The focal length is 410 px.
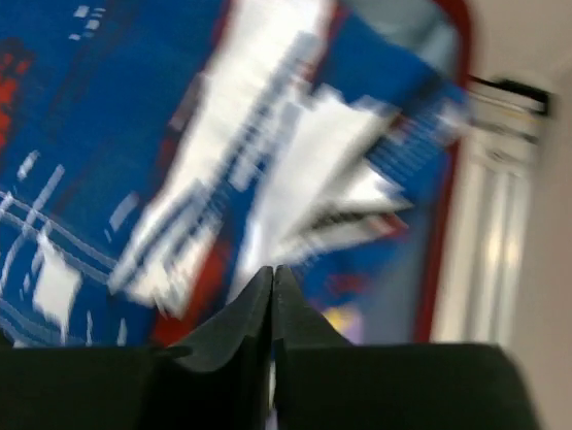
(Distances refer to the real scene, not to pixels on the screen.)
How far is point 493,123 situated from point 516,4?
125 mm

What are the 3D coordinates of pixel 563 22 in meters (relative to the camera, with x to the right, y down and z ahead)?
(0.225, -0.156, 0.327)

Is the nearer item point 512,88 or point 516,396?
point 516,396

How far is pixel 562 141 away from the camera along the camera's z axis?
389 millimetres

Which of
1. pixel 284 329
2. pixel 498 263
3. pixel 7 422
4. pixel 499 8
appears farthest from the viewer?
pixel 498 263

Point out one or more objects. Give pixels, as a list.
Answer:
- blurred clothes (112, 126)

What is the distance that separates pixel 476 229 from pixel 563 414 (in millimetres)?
172

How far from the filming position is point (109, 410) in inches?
1.21

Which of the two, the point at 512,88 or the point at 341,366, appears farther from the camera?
the point at 512,88

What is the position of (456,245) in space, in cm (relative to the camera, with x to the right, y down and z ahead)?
(16.7, 3.0, 39.6)

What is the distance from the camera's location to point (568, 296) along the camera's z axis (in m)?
0.349

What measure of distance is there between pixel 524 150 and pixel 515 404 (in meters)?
0.457

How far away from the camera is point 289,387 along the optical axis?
0.105 ft

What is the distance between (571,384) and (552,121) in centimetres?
25.2

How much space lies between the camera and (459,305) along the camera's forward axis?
0.389 m

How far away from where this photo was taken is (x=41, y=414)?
1.20 inches

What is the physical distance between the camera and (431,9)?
0.966 ft

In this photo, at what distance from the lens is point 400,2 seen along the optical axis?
30.3 centimetres
